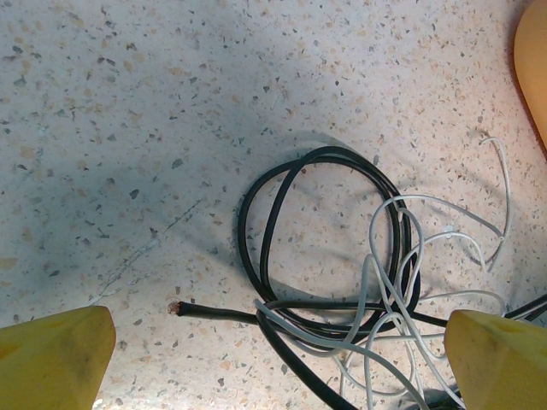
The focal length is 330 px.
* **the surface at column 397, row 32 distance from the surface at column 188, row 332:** 17.3cm.
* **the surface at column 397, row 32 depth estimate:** 17.0cm.
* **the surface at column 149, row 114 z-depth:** 12.0cm.
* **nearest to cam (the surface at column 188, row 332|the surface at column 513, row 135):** The surface at column 188, row 332.
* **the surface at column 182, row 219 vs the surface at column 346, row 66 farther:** The surface at column 346, row 66.
